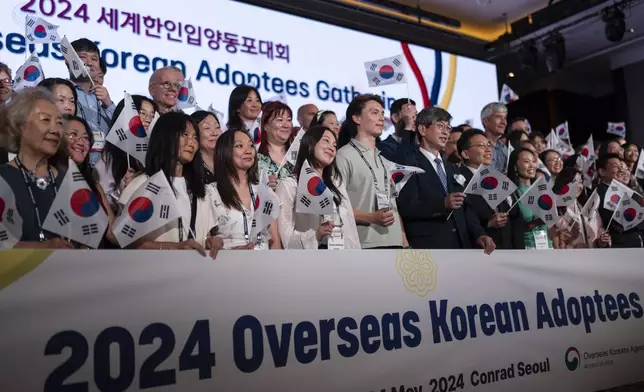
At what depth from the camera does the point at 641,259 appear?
11.5 ft

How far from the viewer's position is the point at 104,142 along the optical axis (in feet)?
10.8

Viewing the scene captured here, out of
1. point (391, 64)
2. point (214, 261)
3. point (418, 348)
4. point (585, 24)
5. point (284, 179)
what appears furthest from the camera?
point (585, 24)

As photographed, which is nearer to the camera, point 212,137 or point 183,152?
point 183,152

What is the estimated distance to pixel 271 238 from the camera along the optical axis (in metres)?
2.91

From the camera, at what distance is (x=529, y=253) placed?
118 inches

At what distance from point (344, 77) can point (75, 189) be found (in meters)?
5.05

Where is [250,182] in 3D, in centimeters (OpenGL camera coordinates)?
(-37, 7, -300)

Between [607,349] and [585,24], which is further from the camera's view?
[585,24]

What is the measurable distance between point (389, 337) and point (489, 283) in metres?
0.68

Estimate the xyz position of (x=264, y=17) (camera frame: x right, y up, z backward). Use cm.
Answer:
(-61, 191, -617)

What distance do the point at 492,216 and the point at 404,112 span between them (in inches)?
53.8

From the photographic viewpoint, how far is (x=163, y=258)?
197 cm

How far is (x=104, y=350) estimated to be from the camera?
5.82ft

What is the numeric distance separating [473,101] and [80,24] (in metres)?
5.01

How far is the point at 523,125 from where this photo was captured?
6.19 m

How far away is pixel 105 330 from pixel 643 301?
9.96 feet

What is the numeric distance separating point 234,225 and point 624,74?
30.6 ft

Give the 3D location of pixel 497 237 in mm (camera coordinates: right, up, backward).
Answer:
(1183, -280, -3893)

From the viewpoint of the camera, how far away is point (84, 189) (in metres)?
1.87

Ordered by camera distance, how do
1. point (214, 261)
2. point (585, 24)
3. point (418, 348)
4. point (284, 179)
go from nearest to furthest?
point (214, 261), point (418, 348), point (284, 179), point (585, 24)

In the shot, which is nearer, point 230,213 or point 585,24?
point 230,213

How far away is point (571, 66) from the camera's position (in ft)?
34.4
